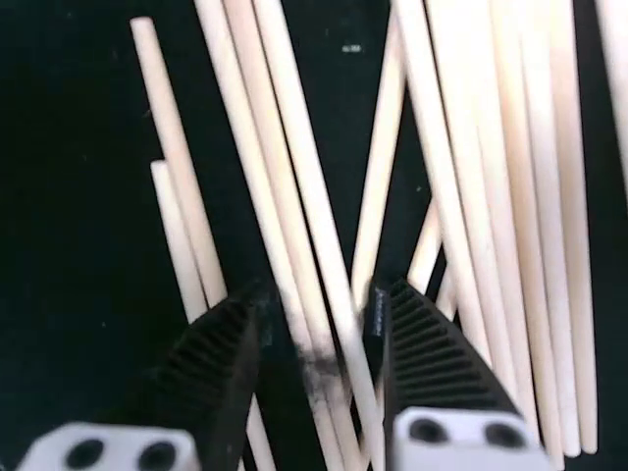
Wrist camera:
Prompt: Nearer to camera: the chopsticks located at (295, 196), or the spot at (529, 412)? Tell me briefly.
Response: The chopsticks located at (295, 196), I think.

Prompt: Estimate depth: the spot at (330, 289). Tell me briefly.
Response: Maybe 12 cm.

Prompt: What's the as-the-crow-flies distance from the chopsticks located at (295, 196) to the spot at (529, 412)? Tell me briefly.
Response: Approximately 10 cm.

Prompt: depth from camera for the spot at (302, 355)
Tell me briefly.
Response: Its depth is about 13 cm.

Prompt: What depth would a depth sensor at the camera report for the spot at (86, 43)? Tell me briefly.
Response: Close to 10 cm.

